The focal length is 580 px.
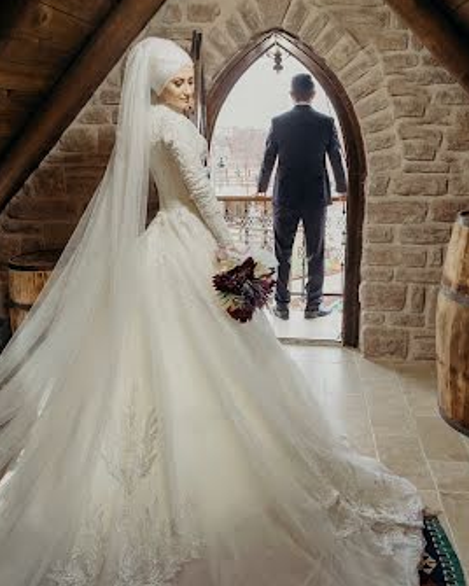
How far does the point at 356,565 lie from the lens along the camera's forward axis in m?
1.97

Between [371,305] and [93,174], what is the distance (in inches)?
80.3

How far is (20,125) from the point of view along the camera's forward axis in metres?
3.36

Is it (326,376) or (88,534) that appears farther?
(326,376)

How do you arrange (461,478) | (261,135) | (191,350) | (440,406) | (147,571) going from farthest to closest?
(261,135)
(440,406)
(461,478)
(191,350)
(147,571)

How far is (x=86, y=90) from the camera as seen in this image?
3.41 meters

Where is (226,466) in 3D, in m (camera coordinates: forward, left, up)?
(2.13, 0.03, -0.62)

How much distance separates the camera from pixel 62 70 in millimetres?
3298

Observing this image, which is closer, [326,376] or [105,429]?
[105,429]

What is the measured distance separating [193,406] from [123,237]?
71 cm

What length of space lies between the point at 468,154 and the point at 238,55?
5.14 ft

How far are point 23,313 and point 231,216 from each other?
4198 mm

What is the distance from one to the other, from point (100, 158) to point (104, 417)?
2185 mm

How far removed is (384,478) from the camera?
8.20 feet

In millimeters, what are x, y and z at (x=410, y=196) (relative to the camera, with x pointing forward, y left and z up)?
(3695, -1119, 617)

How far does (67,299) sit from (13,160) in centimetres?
144

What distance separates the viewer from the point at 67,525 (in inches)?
76.2

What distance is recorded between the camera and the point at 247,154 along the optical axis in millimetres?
9743

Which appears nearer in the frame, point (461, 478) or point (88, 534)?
point (88, 534)

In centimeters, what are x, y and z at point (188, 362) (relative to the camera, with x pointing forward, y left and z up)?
(220, 17, -26)

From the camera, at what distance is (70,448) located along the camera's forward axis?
6.72 ft

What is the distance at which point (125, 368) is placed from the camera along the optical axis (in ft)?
7.05

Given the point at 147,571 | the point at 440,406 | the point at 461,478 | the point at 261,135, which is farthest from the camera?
the point at 261,135
